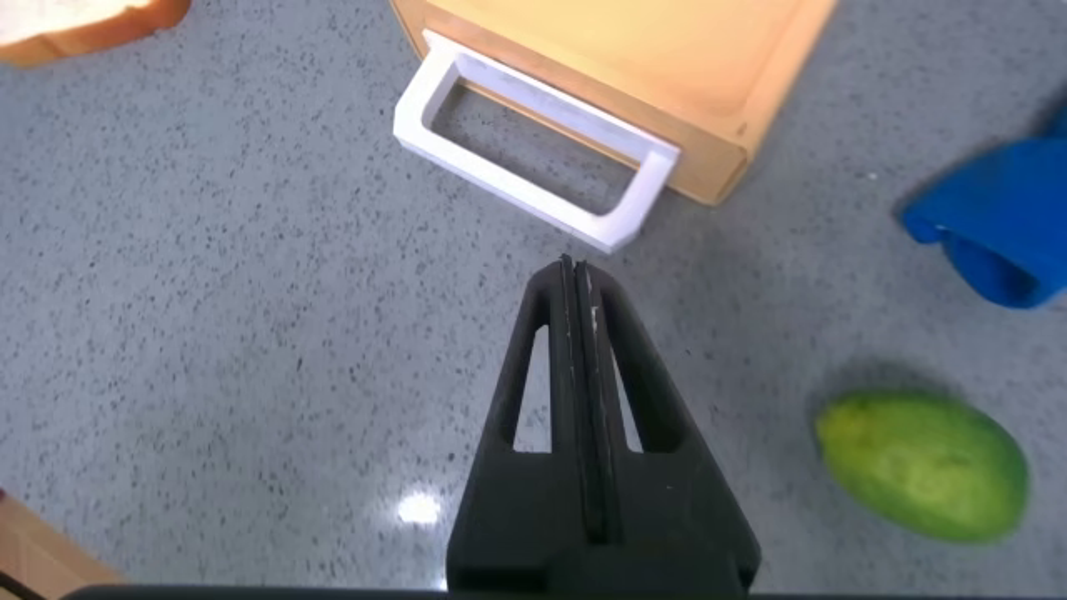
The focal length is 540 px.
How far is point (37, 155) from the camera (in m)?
0.36
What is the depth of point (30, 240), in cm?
34.9
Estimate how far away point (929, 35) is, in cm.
31.2
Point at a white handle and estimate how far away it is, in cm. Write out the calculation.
Location: (454, 60)
Opposite edges: (411, 85), (651, 205)
Apparent size = sqrt((651 - 411)^2 + (205 - 85)^2) = 268 px
Actual size ≈ 14.4 cm
Distance = focal length * actual size / apparent size = 540 * 14.4 / 268 = 29.0 cm
